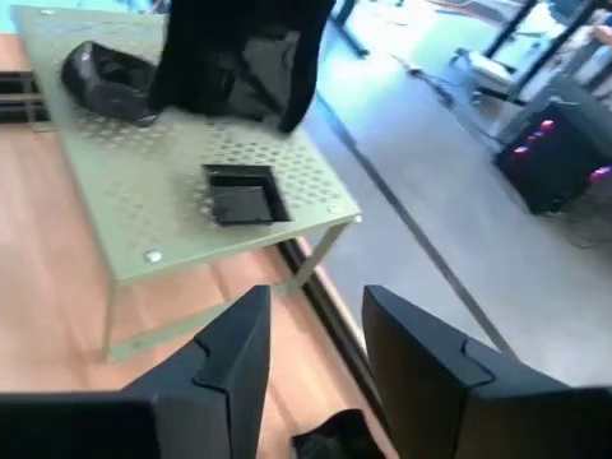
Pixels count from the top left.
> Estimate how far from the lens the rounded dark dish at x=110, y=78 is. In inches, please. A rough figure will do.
About 13in.
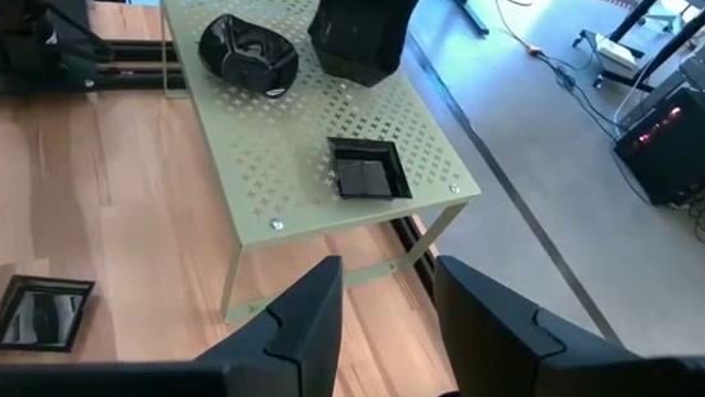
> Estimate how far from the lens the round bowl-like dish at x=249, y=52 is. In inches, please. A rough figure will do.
About 14in.
